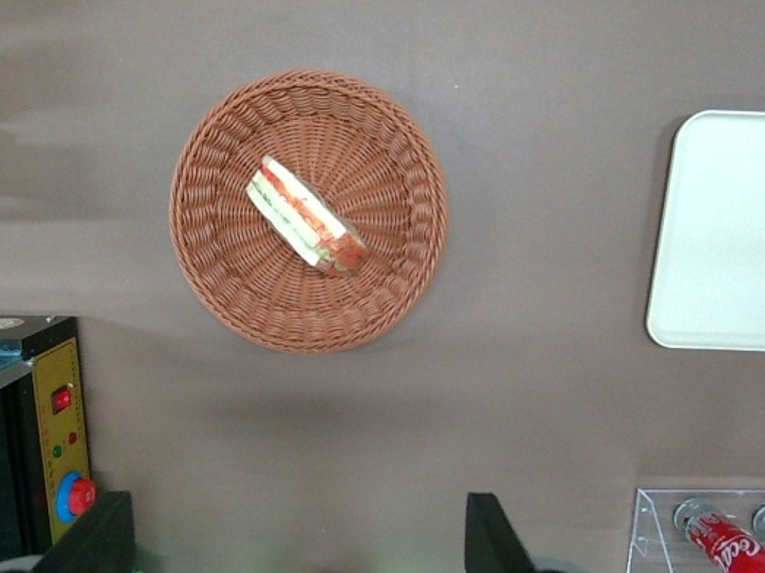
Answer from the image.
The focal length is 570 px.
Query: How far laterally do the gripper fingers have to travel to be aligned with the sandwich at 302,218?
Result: left 2.8 centimeters
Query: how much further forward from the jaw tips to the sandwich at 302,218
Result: ~40.2 centimeters
